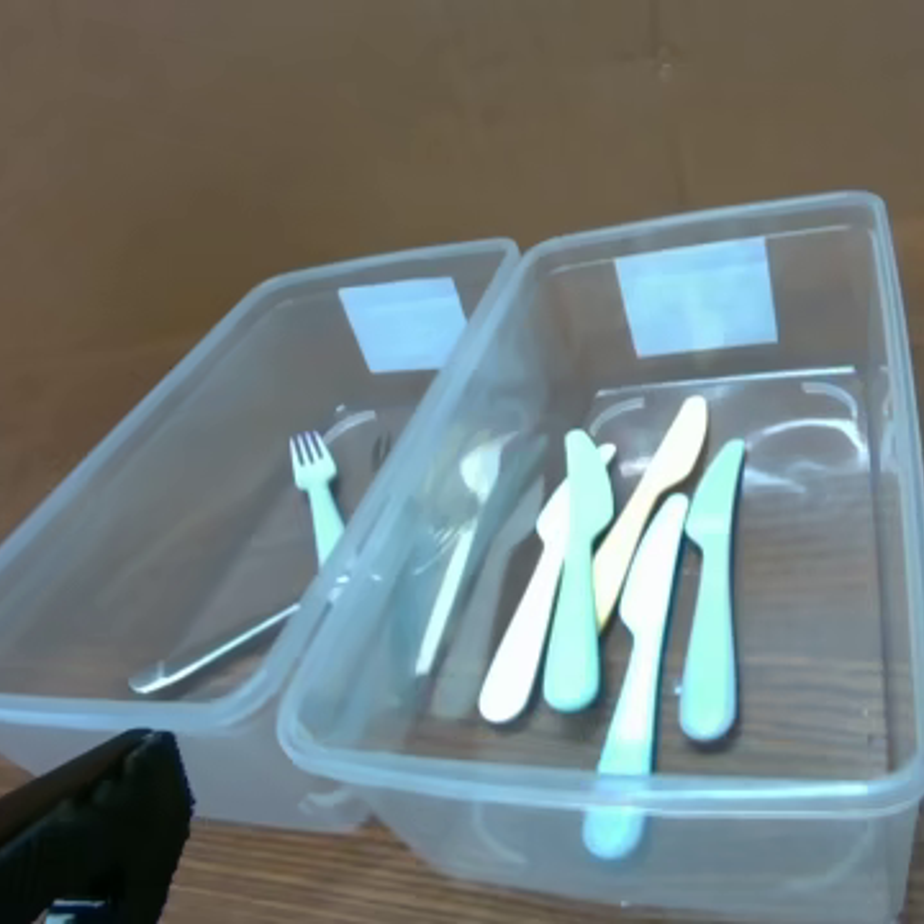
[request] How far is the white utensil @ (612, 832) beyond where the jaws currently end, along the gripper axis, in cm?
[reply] 9.2 centimetres.
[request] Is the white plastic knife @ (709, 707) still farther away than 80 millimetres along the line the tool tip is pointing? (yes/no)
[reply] Yes.
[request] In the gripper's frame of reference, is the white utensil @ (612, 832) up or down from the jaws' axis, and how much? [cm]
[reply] Down: 11.6 centimetres.
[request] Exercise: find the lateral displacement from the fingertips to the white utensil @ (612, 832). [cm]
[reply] Right: 1.0 centimetres.
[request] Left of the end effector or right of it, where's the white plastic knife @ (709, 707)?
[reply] Right.
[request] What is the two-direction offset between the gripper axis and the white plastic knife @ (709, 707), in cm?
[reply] Right: 5.0 centimetres; down: 14.2 centimetres.
